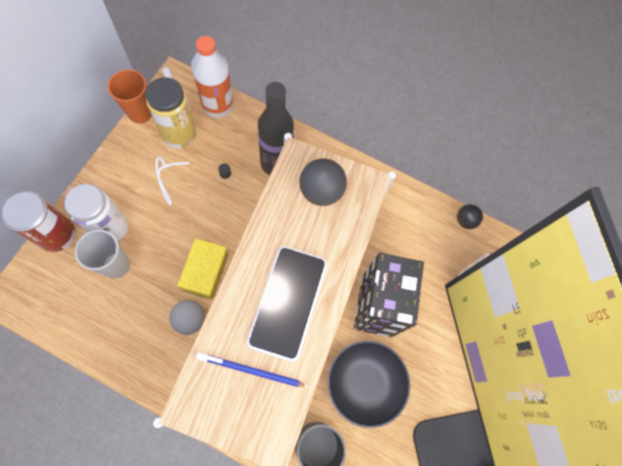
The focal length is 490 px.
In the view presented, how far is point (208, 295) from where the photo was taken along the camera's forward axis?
31.57 inches

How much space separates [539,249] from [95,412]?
1.350 m

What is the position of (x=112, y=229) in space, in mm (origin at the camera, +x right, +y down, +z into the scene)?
(-329, -6, 807)

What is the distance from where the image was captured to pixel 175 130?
33.77 inches

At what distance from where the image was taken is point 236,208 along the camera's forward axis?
0.893m

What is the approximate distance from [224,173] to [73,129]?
40.9 cm

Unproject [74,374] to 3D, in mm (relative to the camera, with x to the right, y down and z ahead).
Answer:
(-700, 418, 1439)

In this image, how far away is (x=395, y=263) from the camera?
71.5 cm

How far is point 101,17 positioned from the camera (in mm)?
970

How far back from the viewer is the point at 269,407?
609 mm

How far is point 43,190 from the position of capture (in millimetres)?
1061

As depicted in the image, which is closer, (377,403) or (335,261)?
(335,261)

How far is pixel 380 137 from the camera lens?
5.787ft

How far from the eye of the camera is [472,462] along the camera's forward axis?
77.3 centimetres

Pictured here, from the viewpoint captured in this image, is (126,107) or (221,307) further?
(126,107)

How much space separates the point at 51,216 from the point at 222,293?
32.6 cm

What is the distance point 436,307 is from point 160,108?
1.899ft

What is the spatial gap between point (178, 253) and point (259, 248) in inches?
9.72

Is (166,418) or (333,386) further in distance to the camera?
(333,386)

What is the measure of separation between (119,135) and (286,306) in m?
0.518

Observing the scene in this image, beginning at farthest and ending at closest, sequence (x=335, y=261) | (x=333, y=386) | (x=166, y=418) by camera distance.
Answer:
(x=333, y=386) → (x=335, y=261) → (x=166, y=418)

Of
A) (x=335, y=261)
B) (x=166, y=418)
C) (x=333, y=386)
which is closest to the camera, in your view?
(x=166, y=418)

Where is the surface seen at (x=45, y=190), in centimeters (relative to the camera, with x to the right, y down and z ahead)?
(-58.3, -9.3, 106.7)
